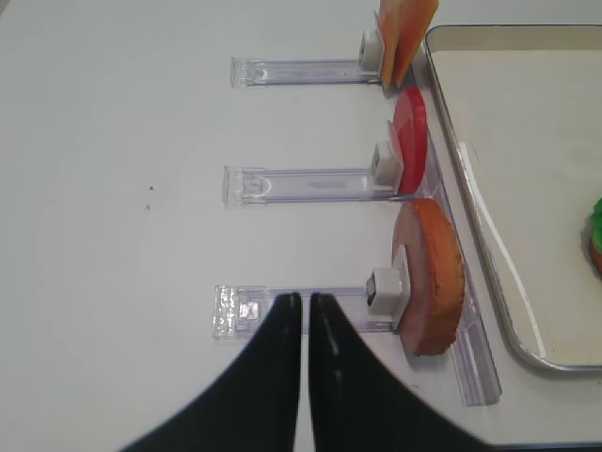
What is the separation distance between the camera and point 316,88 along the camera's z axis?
0.448 meters

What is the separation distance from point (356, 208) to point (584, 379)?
0.608 feet

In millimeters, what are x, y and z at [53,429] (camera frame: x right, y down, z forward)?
(-152, 137, 283)

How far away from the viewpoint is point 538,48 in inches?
18.18

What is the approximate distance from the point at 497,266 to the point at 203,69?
1.075 feet

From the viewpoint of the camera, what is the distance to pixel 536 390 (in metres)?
0.286

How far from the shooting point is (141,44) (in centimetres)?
48.9

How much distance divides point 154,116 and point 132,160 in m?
0.054

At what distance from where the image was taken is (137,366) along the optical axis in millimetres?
300

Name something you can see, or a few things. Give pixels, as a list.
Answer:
- clear plastic holder [341, 298]

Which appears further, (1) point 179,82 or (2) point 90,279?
(1) point 179,82

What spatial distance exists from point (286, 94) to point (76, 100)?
199 mm

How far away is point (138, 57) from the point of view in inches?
18.78

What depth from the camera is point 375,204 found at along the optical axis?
365 millimetres

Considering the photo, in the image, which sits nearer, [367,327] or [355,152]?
[367,327]

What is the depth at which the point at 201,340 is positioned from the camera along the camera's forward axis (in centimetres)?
30.9

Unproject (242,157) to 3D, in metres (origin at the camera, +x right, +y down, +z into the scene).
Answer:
(-0.052, -0.041, 0.399)

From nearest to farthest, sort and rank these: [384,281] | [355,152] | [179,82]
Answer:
[384,281]
[355,152]
[179,82]
